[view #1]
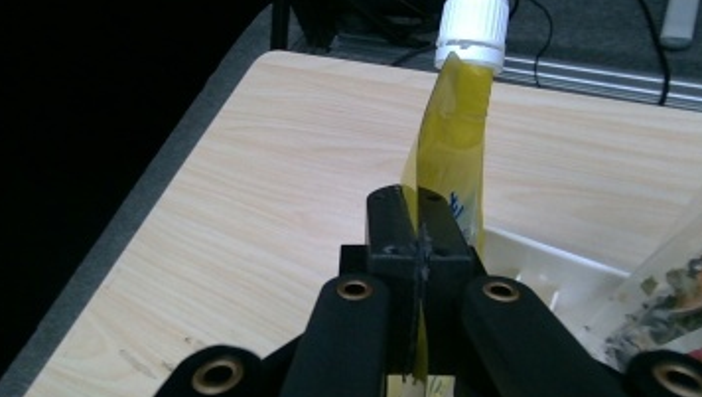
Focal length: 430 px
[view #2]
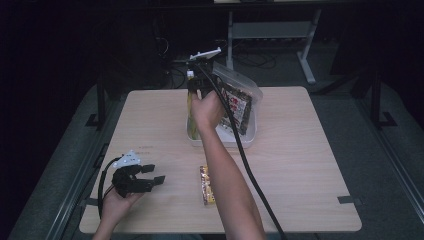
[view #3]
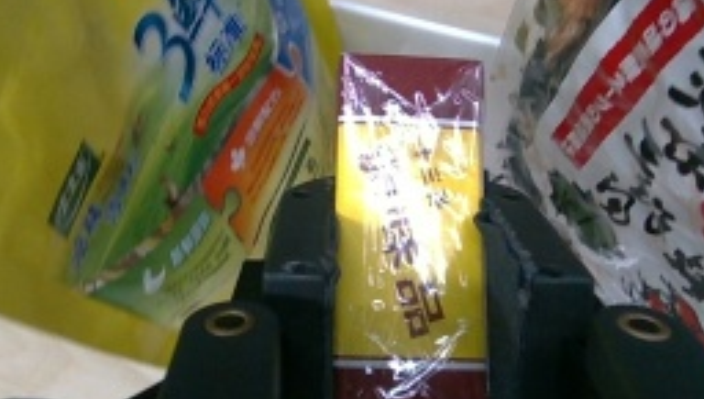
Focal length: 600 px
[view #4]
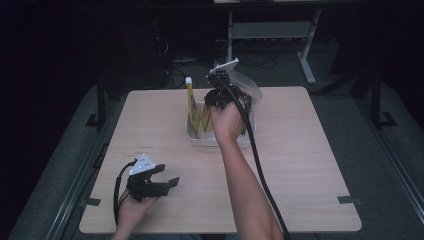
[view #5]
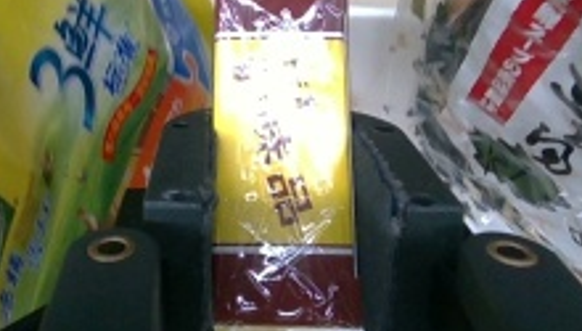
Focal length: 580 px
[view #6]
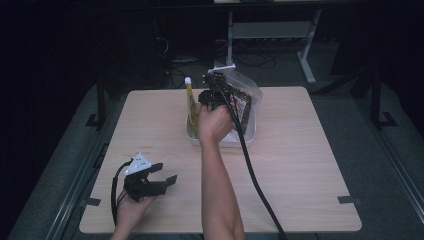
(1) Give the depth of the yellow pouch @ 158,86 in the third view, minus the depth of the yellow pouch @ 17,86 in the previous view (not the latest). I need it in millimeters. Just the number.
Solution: 29
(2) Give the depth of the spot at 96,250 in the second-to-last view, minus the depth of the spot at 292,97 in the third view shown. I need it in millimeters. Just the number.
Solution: -123
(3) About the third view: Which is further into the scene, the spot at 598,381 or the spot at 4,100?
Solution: spot at 4,100
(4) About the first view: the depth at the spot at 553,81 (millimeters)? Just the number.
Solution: 1053
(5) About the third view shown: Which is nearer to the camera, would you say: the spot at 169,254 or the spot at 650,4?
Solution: spot at 650,4
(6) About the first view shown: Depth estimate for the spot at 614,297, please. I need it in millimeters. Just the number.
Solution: 197
